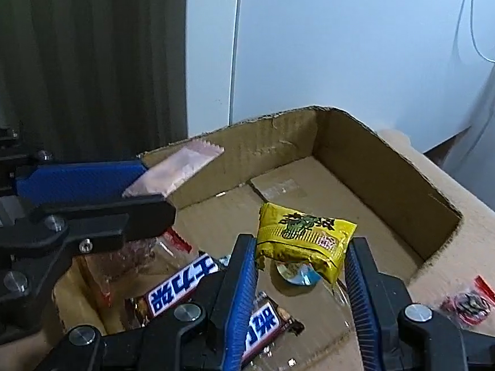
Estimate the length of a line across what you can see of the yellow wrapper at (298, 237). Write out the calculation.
Actual size ≈ 3.1 cm
Edges: (259, 223), (344, 255)
Apparent size = √((344 − 259)² + (255 − 223)²) = 91 px
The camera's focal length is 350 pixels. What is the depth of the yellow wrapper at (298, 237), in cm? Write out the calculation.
Depth = focal length × actual size ÷ apparent size = 350 × 3.1 ÷ 91 = 11.9 cm
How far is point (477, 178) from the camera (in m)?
0.76
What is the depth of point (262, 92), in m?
0.28
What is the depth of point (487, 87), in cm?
64.4
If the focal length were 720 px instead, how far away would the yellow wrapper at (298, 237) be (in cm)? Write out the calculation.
Depth = focal length × actual size ÷ apparent size = 720 × 3.1 ÷ 91 = 24.5 cm
